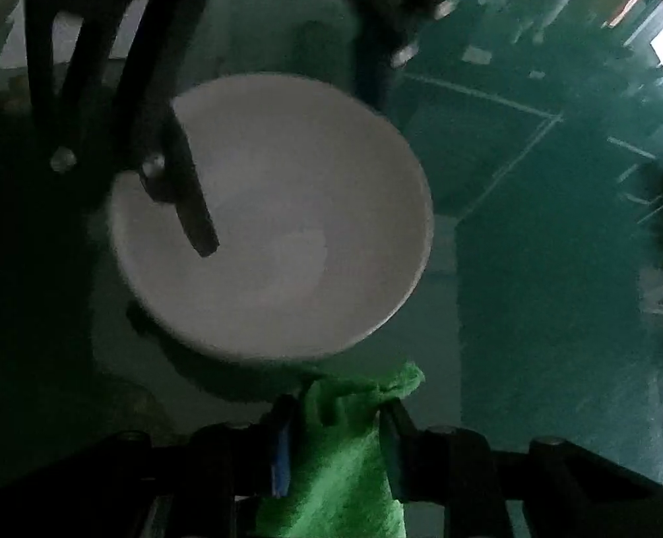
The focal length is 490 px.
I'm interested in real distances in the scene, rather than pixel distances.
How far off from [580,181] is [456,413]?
0.170 m

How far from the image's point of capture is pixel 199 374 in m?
0.184

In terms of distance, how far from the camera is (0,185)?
0.192 meters

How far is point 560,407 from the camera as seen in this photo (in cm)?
21.3

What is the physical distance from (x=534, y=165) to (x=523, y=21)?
0.152 meters

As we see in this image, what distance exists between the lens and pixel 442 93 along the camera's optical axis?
0.892ft

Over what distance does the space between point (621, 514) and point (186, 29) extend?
0.135 meters

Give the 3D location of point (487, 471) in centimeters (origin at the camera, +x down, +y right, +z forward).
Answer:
(3.5, 2.7, 7.6)

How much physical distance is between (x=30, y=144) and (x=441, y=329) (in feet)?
0.713

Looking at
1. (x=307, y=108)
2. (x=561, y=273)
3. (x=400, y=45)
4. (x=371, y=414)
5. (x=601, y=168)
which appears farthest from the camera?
(x=601, y=168)

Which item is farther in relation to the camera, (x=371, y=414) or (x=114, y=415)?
(x=114, y=415)

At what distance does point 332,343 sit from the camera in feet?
0.492

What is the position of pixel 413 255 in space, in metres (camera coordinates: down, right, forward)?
(-0.005, 0.027, 0.163)

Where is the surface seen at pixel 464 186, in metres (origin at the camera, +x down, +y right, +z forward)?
(-0.043, 0.069, 0.248)

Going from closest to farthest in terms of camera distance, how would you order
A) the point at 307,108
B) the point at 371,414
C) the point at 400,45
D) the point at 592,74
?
the point at 371,414
the point at 400,45
the point at 307,108
the point at 592,74

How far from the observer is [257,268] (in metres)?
0.177

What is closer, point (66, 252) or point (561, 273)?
point (66, 252)

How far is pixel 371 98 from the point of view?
0.172m

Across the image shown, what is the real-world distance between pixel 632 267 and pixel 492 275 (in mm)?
108

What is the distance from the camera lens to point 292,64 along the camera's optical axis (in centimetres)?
25.5

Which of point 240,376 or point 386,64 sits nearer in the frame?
point 386,64

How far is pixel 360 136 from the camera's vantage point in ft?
0.589

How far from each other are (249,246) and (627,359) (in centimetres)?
20.9
